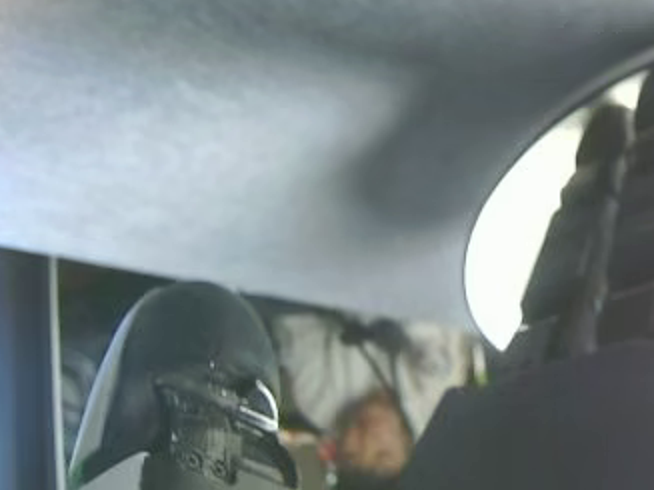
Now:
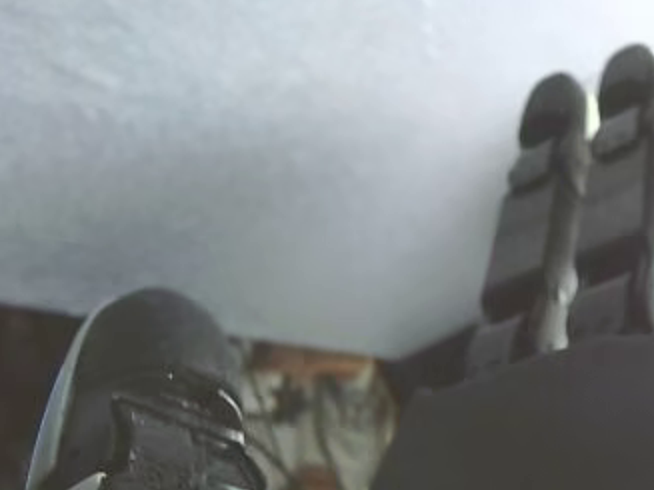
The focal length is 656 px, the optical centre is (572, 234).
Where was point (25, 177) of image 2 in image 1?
[262, 189]
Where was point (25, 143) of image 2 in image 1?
[277, 161]
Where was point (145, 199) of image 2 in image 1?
[371, 217]
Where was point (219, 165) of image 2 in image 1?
[458, 197]
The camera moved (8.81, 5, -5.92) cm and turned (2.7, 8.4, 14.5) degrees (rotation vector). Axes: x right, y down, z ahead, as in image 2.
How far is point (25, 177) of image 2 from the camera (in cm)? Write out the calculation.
Match in image 1: (262, 189)
Lens distortion: small
With the camera's turn undone = (262, 189) rotated by (-2.7, -8.4, -14.5) degrees = (138, 316)
Shift in y = 316 - 177 = 139 px
Pixels from centre = 316 - 234 = 82 px
Depth = (focal length * move down - pixels from centre * move ahead) / shift = (656 * 5 - 82 * (-5.92)) / 139 = (3280 - (-485.44)) / 139 = 3765.44 / 139 = 27.1 cm
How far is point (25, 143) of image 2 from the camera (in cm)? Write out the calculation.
Match in image 1: (277, 161)
Lens distortion: small
With the camera's turn undone = (277, 161) rotated by (-2.7, -8.4, -14.5) degrees = (148, 282)
Shift in y = 282 - 143 = 139 px
Pixels from centre = 282 - 234 = 48 px
Depth = (focal length * move down - pixels from centre * move ahead) / shift = (656 * 5 - 48 * (-5.92)) / 139 = (3280 - (-284.16)) / 139 = 3564.16 / 139 = 25.6 cm
